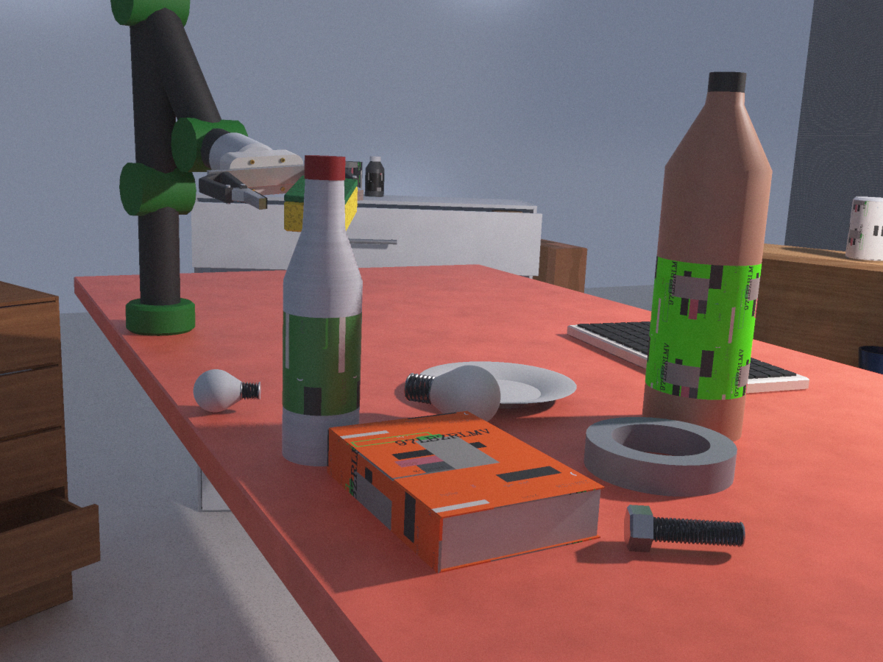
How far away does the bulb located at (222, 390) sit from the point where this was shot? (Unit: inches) Around 30.8 inches
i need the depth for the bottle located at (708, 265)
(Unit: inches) Around 29.1 inches
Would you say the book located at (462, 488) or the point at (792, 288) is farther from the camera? The point at (792, 288)
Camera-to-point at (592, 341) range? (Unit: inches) Around 44.4 inches
